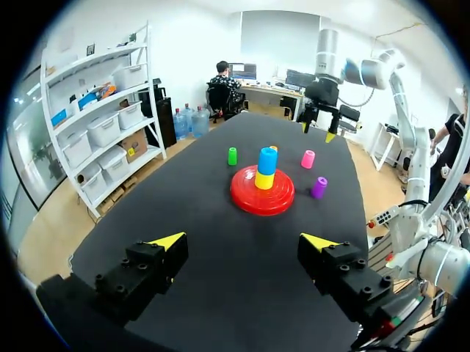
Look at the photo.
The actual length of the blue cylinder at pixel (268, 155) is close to 7 centimetres.
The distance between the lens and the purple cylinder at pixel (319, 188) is 39 centimetres.
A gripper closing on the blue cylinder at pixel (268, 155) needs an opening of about 4 centimetres.
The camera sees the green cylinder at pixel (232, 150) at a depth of 48 centimetres.
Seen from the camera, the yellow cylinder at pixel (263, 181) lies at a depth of 38 centimetres.
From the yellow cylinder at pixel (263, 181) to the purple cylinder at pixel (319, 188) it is 16 centimetres.
